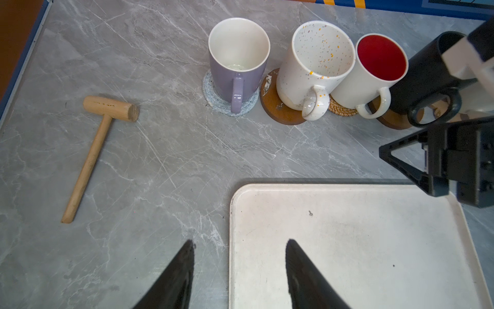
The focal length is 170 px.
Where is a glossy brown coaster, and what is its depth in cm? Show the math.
Location: (287, 116)
Edges: (265, 77), (290, 124)
Span in the image = √((290 - 265)² + (124 - 77)²) = 53 px
True span ≈ 9.7 cm
Distance = focal length · true span / span in the image = 170 · 9.7 / 53 = 31.1 cm
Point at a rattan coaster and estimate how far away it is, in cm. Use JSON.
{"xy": [345, 112], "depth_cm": 32.9}
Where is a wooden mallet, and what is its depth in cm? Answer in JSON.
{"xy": [108, 107], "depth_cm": 26.8}
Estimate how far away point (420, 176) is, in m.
0.19
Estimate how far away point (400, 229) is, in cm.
27.8
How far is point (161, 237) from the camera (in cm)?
24.9
